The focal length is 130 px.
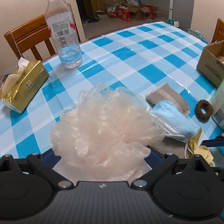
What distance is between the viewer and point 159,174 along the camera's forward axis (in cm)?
6.7

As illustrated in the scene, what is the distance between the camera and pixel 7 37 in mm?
399

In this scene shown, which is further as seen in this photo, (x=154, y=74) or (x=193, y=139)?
(x=154, y=74)

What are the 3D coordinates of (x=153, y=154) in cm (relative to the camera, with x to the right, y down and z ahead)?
(3.7, 3.7, 10.4)

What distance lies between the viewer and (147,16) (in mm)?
2576

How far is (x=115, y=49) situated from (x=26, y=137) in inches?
13.67

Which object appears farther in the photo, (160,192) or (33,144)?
(33,144)

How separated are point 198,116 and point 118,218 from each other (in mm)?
260

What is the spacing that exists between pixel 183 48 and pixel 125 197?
492 mm

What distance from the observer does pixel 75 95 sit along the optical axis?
27.3 cm

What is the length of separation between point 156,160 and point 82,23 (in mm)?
3376

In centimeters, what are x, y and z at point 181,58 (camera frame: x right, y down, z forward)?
(21.7, -16.5, 33.4)

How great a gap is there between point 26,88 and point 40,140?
133 mm

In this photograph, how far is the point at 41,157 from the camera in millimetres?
91

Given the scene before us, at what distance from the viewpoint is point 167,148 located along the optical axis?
18.1cm

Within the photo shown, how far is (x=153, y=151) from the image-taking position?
10.9 cm

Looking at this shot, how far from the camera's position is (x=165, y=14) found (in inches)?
109.48

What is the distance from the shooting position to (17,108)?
0.783ft

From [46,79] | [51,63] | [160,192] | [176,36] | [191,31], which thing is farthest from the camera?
[191,31]

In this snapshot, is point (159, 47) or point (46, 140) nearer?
point (46, 140)

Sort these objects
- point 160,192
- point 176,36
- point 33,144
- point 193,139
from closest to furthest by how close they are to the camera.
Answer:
point 160,192 < point 193,139 < point 33,144 < point 176,36

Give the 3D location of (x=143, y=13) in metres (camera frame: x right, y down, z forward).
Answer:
(0.807, -2.388, 2.364)

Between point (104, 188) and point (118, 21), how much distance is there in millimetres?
3285
